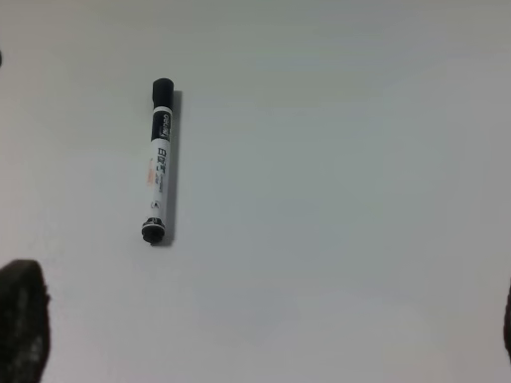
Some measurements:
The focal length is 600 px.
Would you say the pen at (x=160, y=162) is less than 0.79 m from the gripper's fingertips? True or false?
True
